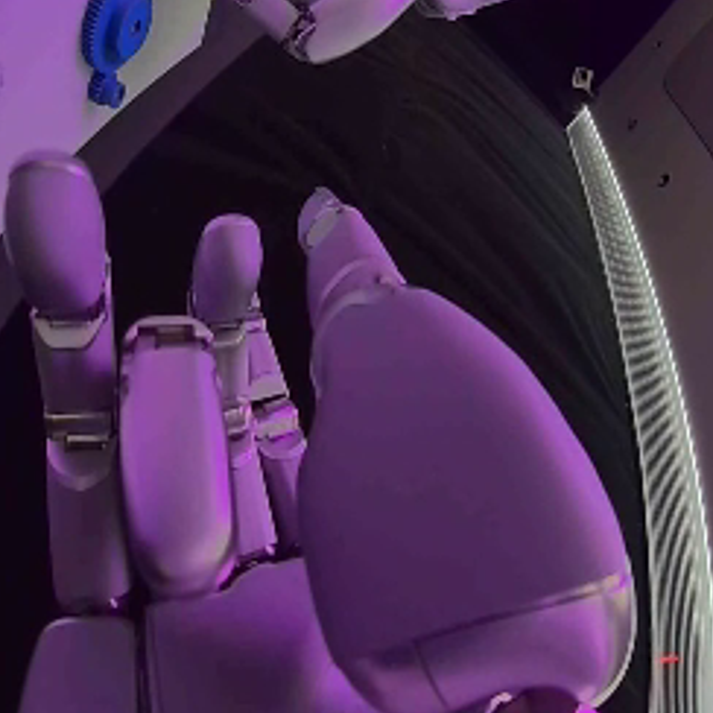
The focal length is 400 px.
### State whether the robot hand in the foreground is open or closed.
Partly open

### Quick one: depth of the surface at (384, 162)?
1.01 m

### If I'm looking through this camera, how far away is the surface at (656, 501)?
1.24 m

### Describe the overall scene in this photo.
A humanoid robot hand with jointed fingers fills the foreground, tinted purple by the lighting. Behind it are dark fabric, a pale surface with blue toothed parts at the upper left, and part of another robotic hand at the top. A bright, striped strip runs down the right side.

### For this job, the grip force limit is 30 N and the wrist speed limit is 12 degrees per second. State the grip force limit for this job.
The grip force limit is 30 N.

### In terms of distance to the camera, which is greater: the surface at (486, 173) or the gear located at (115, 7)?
The surface at (486, 173)

